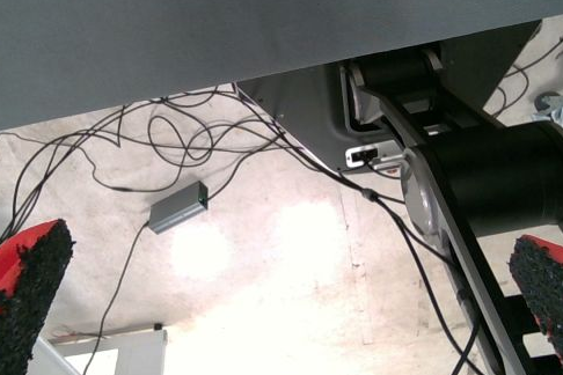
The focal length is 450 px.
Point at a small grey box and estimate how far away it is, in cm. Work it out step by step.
Position in the image: (177, 206)
Edges: (148, 222), (208, 192)
Size in the image = √((208 - 148)² + (222 - 192)²) = 67 px
Actual size ≈ 20.5 cm
Depth = focal length × actual size / size in the image = 450 × 20.5 / 67 = 137.7 cm
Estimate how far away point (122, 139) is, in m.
1.227
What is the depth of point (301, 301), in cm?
166.6
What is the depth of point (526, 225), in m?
0.494
